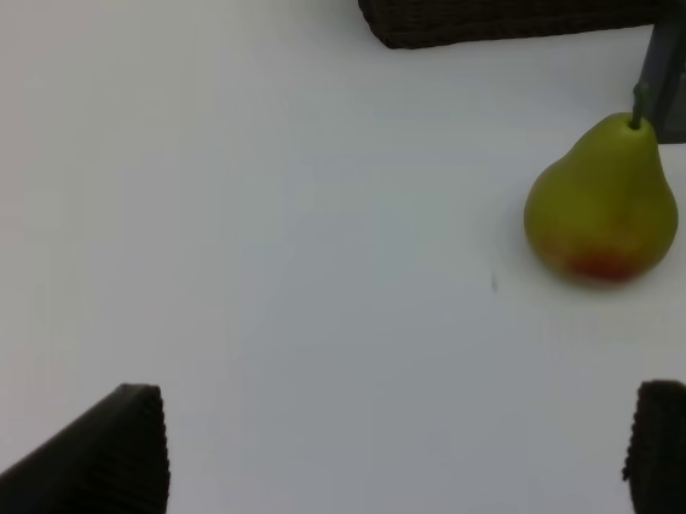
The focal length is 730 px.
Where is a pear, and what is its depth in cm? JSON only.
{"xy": [599, 217], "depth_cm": 33.0}
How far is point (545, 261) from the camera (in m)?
0.357
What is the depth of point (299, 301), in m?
0.368
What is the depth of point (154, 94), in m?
0.465
